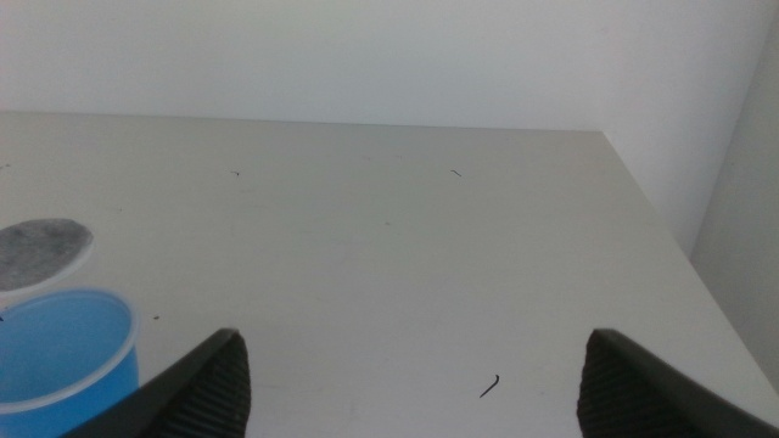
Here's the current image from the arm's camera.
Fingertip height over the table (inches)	6.3
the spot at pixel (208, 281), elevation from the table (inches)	0.0
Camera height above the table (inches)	9.9
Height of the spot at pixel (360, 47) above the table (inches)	3.3
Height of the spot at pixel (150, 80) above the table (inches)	1.5
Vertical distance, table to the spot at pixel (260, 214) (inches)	0.0
